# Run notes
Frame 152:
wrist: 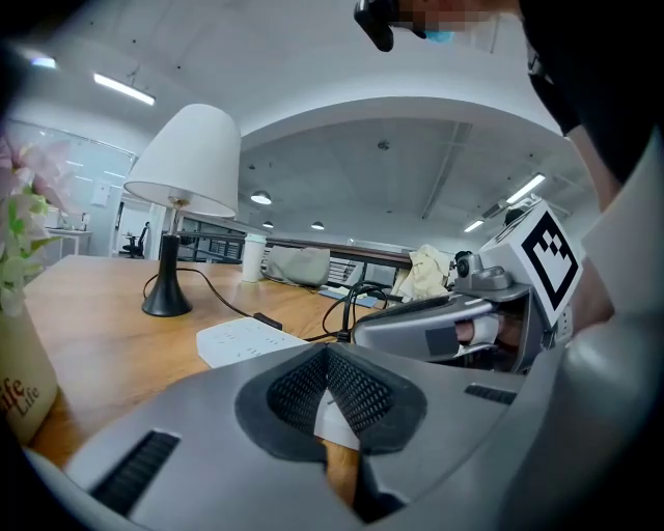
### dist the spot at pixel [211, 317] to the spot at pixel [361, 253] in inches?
29

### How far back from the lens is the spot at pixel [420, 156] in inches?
96

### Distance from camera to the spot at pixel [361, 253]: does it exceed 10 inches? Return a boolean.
true

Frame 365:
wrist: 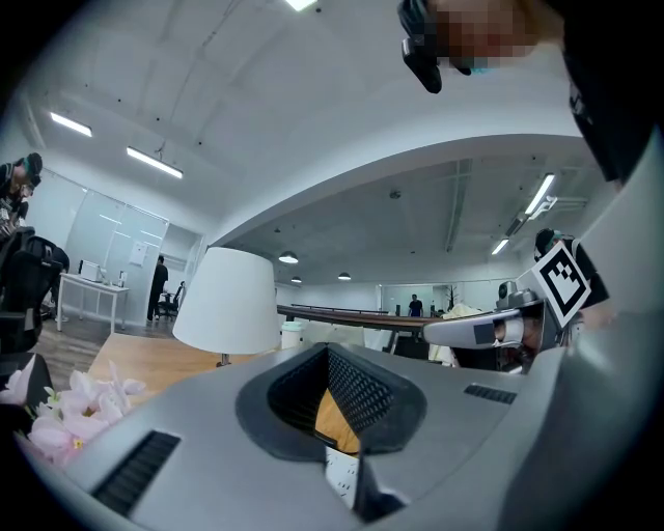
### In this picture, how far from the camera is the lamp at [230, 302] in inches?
8

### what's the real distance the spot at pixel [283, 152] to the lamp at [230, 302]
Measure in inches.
109

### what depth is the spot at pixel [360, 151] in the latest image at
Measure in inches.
48

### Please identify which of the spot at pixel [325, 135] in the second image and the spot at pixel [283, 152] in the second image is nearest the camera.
spot at pixel [325, 135] in the second image

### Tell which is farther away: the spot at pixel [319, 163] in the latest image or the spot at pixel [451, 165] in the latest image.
spot at pixel [451, 165] in the latest image

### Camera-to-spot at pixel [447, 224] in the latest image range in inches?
135

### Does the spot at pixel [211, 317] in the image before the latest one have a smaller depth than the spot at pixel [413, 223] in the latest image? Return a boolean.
true

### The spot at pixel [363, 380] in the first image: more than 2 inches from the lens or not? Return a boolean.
true

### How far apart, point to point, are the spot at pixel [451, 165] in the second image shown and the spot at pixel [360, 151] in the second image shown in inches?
77

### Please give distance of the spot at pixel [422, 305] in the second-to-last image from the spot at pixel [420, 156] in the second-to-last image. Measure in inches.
142

